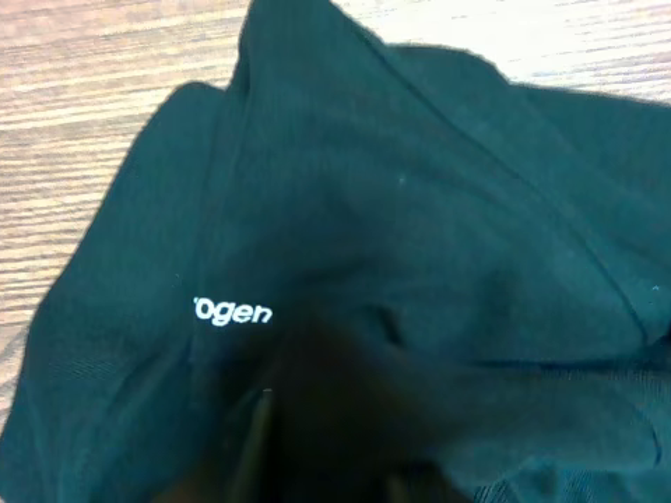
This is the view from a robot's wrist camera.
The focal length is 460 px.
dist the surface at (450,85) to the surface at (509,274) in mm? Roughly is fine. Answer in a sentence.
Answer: The distance of the surface at (450,85) from the surface at (509,274) is about 82 millimetres.
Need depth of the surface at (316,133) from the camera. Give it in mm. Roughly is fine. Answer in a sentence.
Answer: Looking through the camera, the surface at (316,133) is about 182 millimetres away.
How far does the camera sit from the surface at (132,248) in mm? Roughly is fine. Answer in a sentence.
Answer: Seen from the camera, the surface at (132,248) lies at a depth of 181 millimetres.
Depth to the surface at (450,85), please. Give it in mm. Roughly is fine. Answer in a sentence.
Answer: The distance from the camera to the surface at (450,85) is 192 millimetres.
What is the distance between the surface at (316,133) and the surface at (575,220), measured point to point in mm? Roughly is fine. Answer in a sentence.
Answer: Taking depth into account, the surface at (316,133) and the surface at (575,220) are 108 millimetres apart.
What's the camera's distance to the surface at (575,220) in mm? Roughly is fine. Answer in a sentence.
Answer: From the viewpoint of this photo, the surface at (575,220) is 182 millimetres away.
